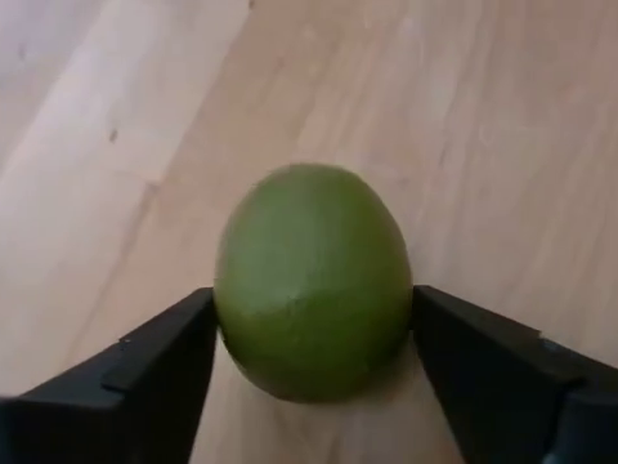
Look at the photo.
Question: Depth to the spot at (388, 102), please. [mm] No need to be exact.
Answer: Around 150 millimetres.

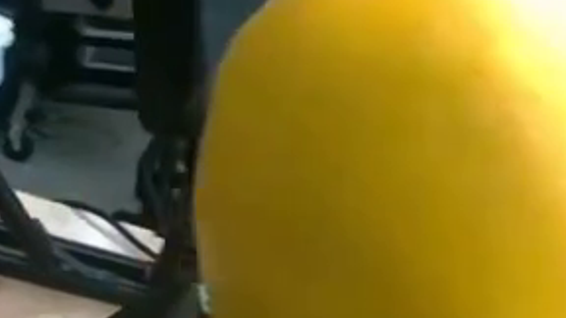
Question: Depth to the spot at (425, 185), please. [mm] No need to be exact.
Answer: Around 65 millimetres.

